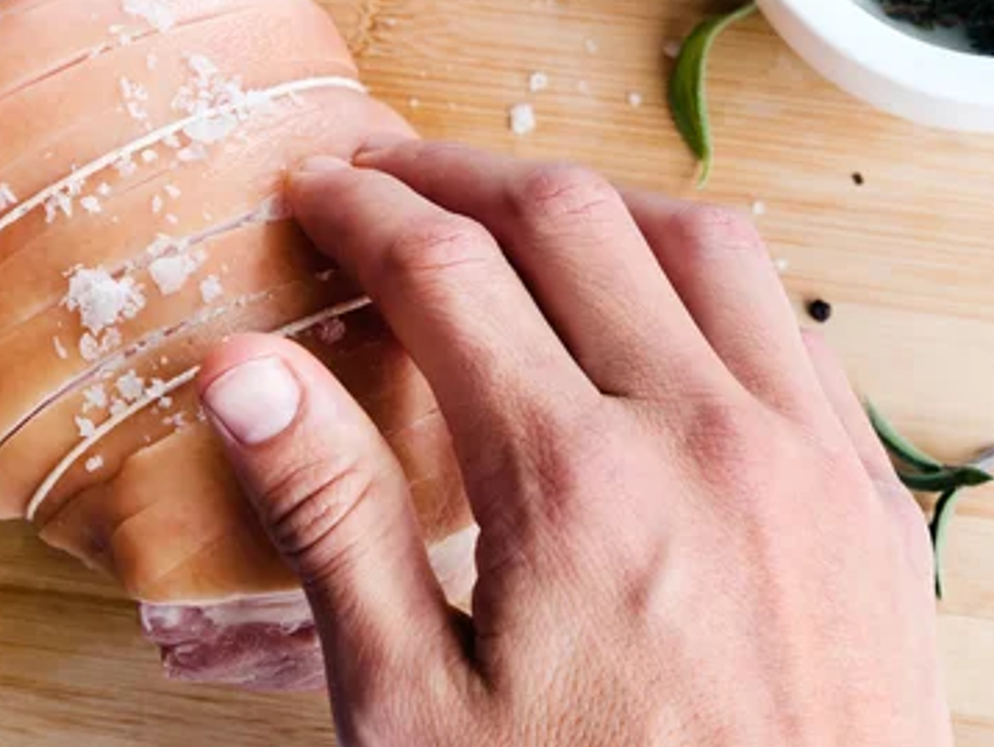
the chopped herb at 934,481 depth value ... 52 centimetres.
